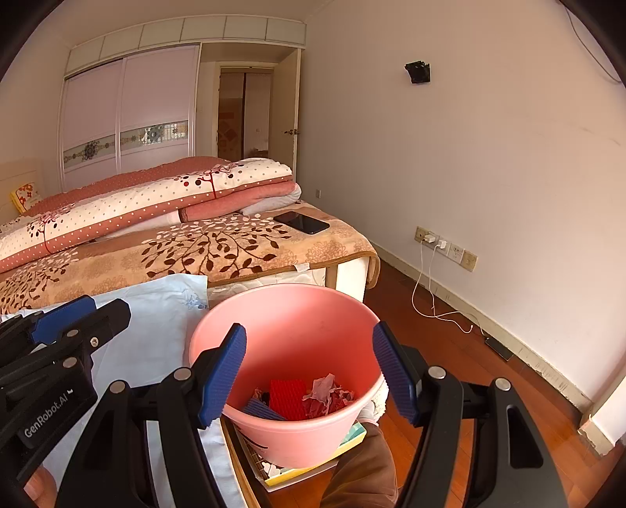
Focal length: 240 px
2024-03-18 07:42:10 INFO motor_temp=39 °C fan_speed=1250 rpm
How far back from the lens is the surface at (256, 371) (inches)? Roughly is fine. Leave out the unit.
15
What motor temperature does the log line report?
39 °C
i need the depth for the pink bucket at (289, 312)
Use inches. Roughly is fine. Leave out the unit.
14
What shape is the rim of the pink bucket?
Round
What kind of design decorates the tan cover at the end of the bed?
It has dark brown branches covered in leaves.
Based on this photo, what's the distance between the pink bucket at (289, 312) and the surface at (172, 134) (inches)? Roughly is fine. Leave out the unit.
101
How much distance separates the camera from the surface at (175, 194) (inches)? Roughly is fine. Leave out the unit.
22
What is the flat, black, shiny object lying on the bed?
A smartphone
